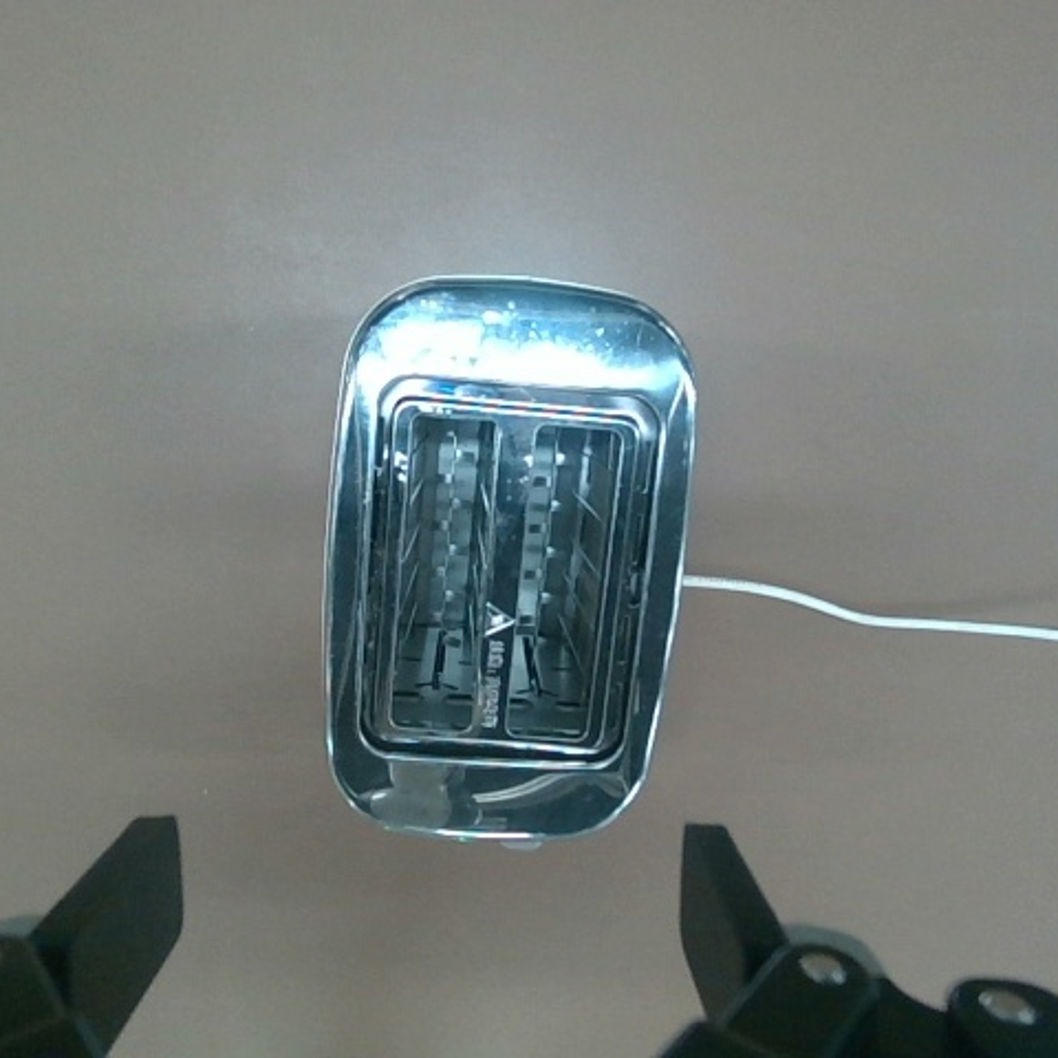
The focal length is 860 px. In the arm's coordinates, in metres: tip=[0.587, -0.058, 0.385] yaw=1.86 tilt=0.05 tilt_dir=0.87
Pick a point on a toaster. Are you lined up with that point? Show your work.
Toaster: pixel (501, 596)
Going straight down, the gripper lands at: (455, 547)
Gap right in the image ≈ 0.021 m
Gap up in the image ≈ -0.001 m
Image right, in the arm's axes = (cos(yaw), sin(yaw)) = (cos(1.86), sin(1.86)) = (-0.285, 0.958)
Image up, in the arm's axes = (-sin(yaw), cos(yaw)) = (-0.958, -0.285)
Move = gap right × image right + gap up × image up = 0.021 × (-0.285, 0.958) + (-0.001) × (-0.958, -0.285) = (-0.005, 0.020) m
Target = tip + move = (0.587, -0.058) + (-0.005, 0.020) = (0.582, -0.038) m
Distance to move = √((-0.005)² + 0.020²) = 0.021 m
Lined up (within 0.02 m)? 0.021 ≥ 0.02, so no
